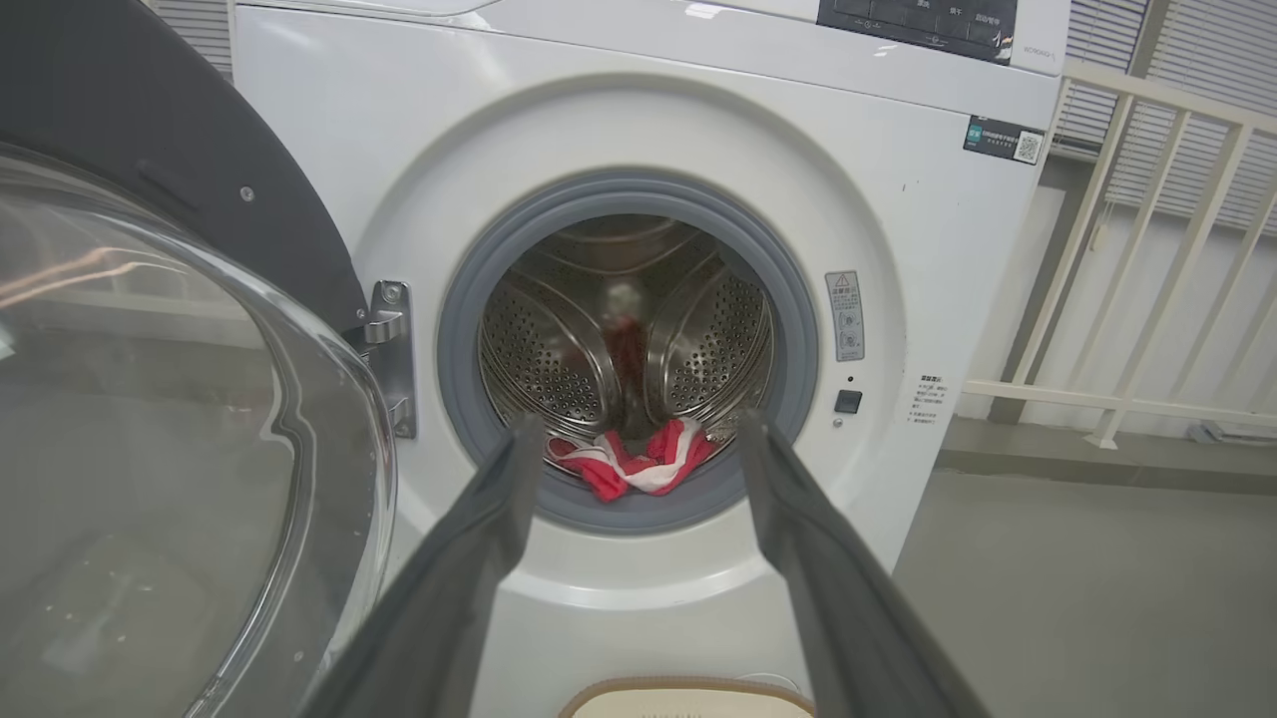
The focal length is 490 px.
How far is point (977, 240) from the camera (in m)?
0.393
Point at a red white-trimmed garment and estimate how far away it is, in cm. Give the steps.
Location: (680, 447)
Edges: (572, 470), (714, 450)
Apparent size = √((714 - 572)² + (470 - 450)²) = 143 px
True size ≈ 16.1 cm
Depth = focal length × true size / apparent size = 490 × 16.1 / 143 = 55.2 cm
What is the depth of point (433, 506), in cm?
47.0
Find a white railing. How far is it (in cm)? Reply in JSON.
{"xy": [1137, 91], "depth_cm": 112.0}
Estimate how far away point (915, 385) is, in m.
0.436
